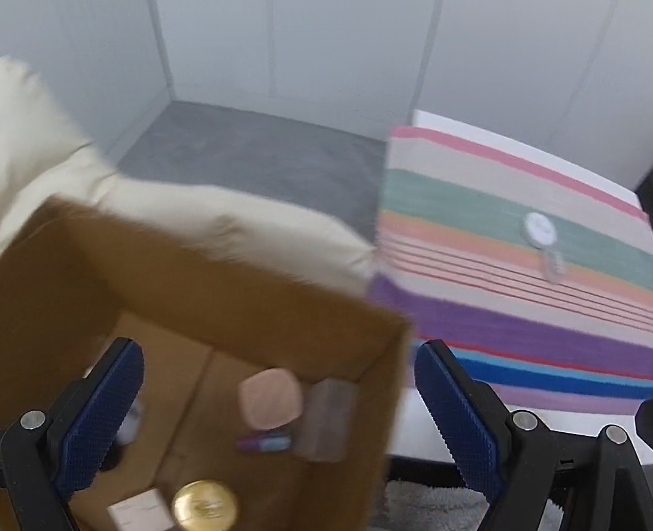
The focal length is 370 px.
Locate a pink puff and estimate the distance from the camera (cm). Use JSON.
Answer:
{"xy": [270, 398], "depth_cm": 33.6}

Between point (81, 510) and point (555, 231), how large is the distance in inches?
27.98

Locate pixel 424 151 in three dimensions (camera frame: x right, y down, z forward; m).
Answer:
(0.151, -0.169, 0.525)

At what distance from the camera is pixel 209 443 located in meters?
0.35

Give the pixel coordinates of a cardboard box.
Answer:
[221, 306]

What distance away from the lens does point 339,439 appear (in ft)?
1.04

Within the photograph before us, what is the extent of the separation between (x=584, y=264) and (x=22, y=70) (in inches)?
31.91

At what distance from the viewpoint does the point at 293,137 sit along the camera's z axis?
3.980 ft

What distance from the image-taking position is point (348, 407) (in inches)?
13.06

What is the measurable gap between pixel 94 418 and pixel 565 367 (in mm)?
497

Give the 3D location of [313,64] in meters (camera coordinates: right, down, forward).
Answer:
(-0.026, -0.624, 1.030)

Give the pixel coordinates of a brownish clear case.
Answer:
(328, 419)

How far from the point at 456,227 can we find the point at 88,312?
453 mm

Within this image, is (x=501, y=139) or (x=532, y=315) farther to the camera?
(x=501, y=139)

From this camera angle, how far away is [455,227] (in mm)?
465

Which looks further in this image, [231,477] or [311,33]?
[311,33]

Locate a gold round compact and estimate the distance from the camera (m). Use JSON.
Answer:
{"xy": [206, 507], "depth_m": 0.273}

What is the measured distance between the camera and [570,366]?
0.39m

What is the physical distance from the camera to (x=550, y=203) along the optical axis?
51.8 centimetres

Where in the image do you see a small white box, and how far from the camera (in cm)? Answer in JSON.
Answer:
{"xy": [140, 522], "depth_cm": 26.2}

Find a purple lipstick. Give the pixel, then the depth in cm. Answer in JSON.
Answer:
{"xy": [266, 443], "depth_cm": 34.7}

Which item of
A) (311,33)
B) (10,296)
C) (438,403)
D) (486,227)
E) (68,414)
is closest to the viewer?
(68,414)

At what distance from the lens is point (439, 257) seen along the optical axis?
43.8 centimetres
